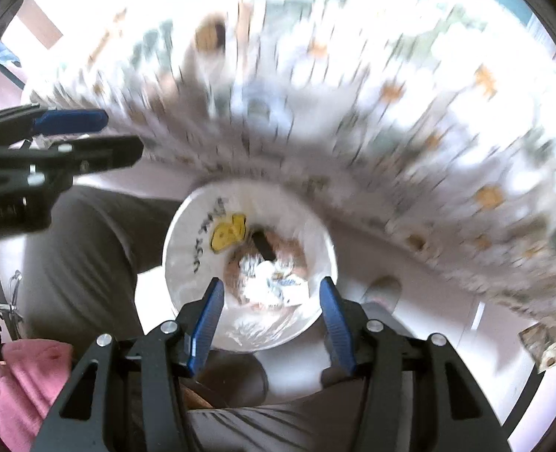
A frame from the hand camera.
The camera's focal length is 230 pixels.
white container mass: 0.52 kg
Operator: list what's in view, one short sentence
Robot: A patterned cloth, a round white container with some small items in it, dark gripper parts and a bit of pink at the left edge.
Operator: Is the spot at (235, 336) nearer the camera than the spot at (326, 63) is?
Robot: nope
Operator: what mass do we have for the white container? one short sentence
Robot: The white container's mass is 0.52 kg.
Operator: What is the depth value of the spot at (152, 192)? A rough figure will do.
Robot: 27 inches
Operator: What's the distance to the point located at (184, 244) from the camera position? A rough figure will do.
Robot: 14 inches
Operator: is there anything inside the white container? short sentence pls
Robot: Yes, there are a few small items in it.
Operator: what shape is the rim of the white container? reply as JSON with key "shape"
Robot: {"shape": "round"}
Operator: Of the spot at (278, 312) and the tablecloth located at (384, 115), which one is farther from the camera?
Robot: the spot at (278, 312)
